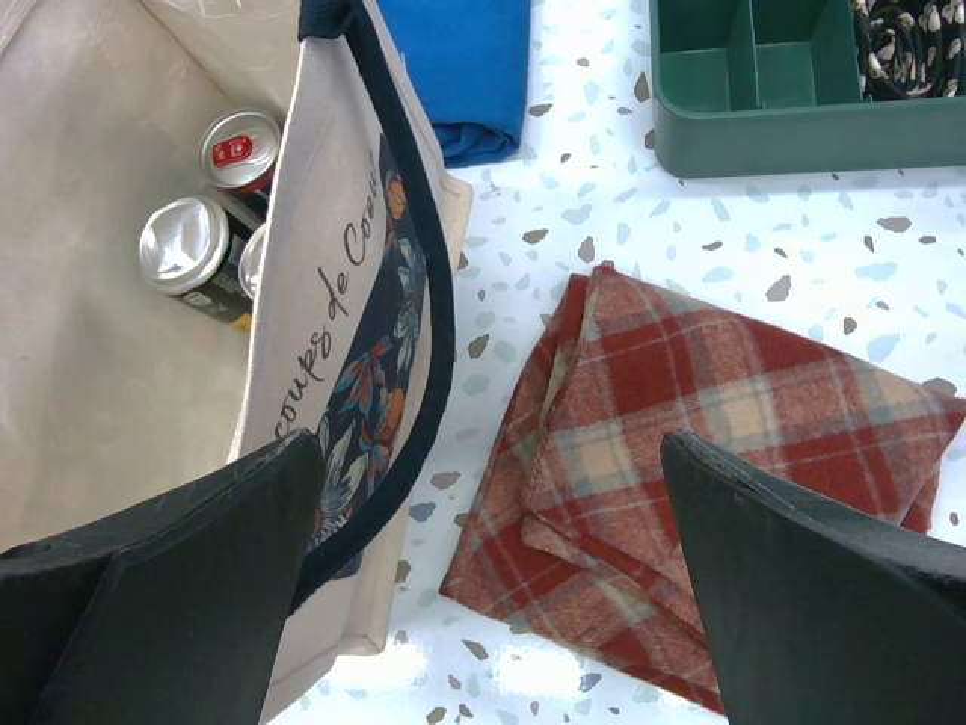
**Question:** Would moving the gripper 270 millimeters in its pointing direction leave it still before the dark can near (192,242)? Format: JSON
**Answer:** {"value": false}

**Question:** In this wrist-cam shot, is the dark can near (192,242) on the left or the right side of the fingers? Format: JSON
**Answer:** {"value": "left"}

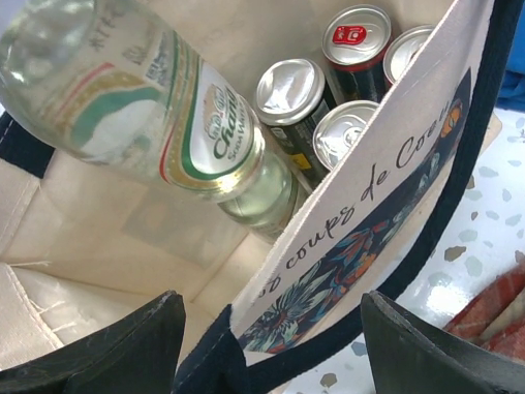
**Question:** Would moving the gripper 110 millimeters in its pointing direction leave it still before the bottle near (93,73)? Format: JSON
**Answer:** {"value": false}

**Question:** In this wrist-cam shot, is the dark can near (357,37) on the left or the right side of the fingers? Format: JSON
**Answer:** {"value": "right"}

